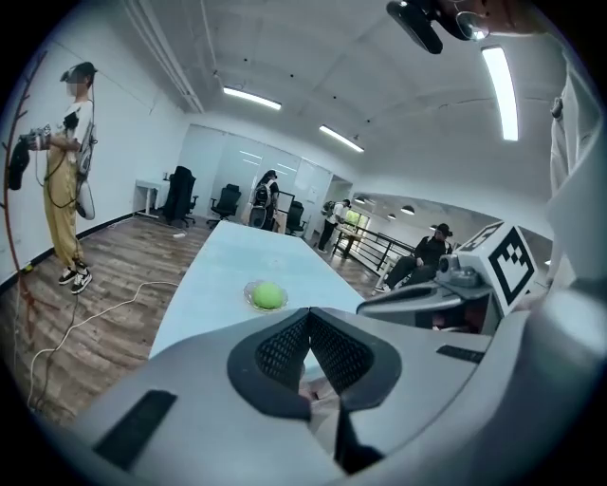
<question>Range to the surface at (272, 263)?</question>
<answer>Approximately 0.78m</answer>
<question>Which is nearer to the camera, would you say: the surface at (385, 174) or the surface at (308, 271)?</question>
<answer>The surface at (308, 271)</answer>
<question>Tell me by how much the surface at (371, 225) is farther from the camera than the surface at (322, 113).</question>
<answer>Approximately 2.69m</answer>
